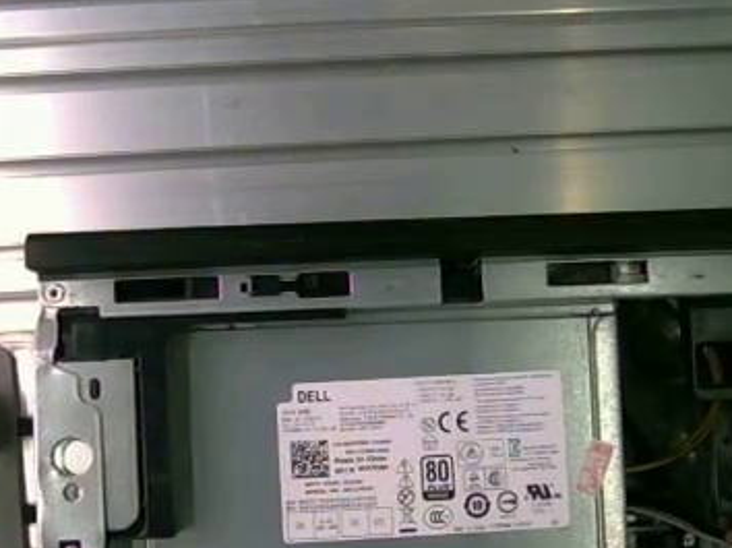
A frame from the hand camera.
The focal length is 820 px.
Measured point to point, the PSU sticker at pixel (447, 458) and pixel (580, 168) are 221 mm apart.
The depth of the PSU sticker at pixel (447, 458) is 217 mm.
Depth comparison of pixel (98, 141) and pixel (724, 240): the farther is pixel (98, 141).
Measured from the camera, pixel (675, 234) is 221 mm away.
Pixel (110, 391) has a depth from the camera of 198 mm.
Pixel (580, 168) is at a depth of 400 mm.
The depth of pixel (269, 242) is 208 mm.
